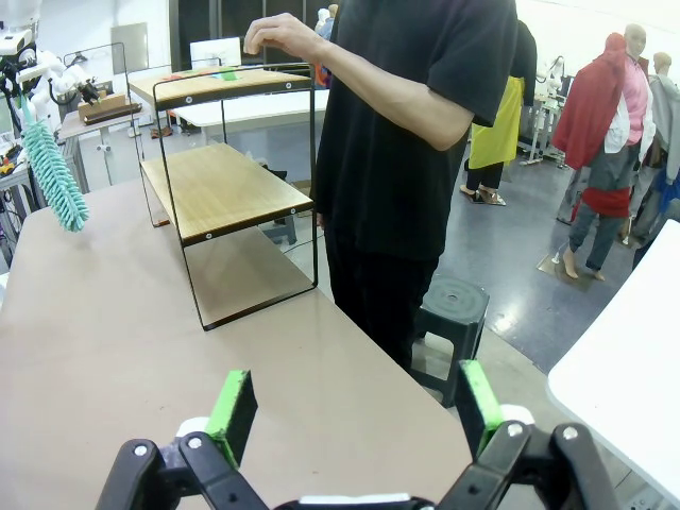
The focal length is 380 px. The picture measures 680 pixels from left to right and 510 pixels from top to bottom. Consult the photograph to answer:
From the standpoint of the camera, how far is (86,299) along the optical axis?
60.2 centimetres

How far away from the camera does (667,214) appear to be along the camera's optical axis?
2252 millimetres

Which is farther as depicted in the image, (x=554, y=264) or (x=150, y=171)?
(x=554, y=264)

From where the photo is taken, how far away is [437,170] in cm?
64.7

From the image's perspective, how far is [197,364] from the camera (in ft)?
1.635

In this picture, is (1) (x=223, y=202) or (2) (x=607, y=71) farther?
(2) (x=607, y=71)

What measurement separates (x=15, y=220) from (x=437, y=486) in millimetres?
3146

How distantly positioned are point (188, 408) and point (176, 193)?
0.346 meters

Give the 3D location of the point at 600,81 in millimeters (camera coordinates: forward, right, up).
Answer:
(1556, 1409, 992)

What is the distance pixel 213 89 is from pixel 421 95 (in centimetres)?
30.0

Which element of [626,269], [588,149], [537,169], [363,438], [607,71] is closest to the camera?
[363,438]

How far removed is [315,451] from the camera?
15.78 inches

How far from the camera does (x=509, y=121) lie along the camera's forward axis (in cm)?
269.6

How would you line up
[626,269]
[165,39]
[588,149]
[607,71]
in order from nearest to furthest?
[607,71]
[588,149]
[626,269]
[165,39]

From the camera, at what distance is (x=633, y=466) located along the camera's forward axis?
342 millimetres

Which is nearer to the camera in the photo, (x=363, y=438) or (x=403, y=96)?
(x=363, y=438)

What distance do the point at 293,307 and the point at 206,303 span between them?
14.8 cm

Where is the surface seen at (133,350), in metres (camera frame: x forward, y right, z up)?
(0.511, -0.312, -0.129)

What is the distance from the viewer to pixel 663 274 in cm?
70.2

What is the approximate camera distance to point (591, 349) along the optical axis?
0.520 metres

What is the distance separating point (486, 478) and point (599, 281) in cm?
265.4

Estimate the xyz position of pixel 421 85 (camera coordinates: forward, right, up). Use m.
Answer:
(0.532, 0.124, 0.273)

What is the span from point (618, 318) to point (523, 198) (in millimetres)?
2965
